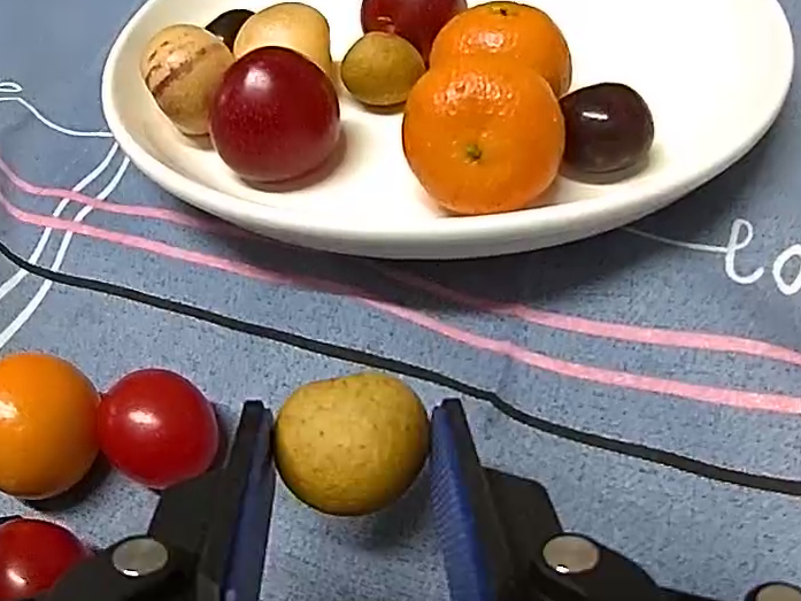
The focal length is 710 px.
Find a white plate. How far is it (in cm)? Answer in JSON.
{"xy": [656, 9], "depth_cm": 26.2}
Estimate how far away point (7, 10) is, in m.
0.428
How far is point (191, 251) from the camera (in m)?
0.222
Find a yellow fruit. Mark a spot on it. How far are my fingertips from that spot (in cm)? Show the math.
Where the fingertips would meet: at (363, 438), depth ≈ 12.9 cm
Yellow fruit: at (351, 439), depth ≈ 11.3 cm
Ahead = object depth - fingertip depth = 11.3 - 12.9 = -1.6 cm
Right of the fingertips ≈ -0.2 cm
Down from the fingertips ≈ -0.5 cm
Straight-line distance = sqrt(ahead^2 + right^2 + down^2) = sqrt((-1.6)^2 + (-0.2)^2 + (-0.5)^2) = 1.7 cm
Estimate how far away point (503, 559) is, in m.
0.080
